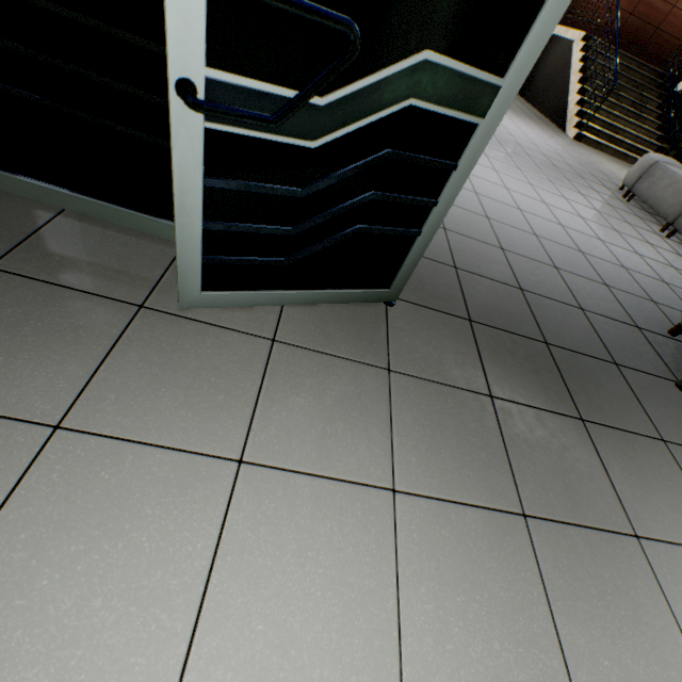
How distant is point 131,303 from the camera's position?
127cm

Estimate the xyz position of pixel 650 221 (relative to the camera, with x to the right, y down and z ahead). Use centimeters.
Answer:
(452, -175, 498)

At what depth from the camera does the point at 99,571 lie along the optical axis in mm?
776

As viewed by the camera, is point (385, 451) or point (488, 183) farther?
point (488, 183)

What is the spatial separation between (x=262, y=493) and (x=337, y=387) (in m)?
0.47

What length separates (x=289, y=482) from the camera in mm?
1031

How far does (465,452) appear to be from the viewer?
1.30m

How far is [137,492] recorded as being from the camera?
2.94 ft

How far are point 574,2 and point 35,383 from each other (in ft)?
50.8

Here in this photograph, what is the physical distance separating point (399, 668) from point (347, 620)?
157mm

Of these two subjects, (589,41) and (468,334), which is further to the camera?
(589,41)

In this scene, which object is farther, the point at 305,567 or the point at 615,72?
the point at 615,72

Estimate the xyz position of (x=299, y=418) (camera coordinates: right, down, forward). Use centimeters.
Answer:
(-14, 27, 118)

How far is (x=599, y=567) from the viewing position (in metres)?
1.17

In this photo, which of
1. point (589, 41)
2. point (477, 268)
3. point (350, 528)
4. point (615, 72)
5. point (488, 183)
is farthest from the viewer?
point (589, 41)

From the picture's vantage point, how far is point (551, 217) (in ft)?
11.7

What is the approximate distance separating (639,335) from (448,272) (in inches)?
60.1

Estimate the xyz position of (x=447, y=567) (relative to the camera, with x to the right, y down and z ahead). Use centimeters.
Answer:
(32, 67, 101)

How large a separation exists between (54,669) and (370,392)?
105cm

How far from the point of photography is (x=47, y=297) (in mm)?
1179

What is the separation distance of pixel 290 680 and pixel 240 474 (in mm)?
473

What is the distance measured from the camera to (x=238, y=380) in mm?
1199

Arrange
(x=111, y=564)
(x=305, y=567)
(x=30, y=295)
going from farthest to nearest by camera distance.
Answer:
(x=30, y=295) → (x=305, y=567) → (x=111, y=564)
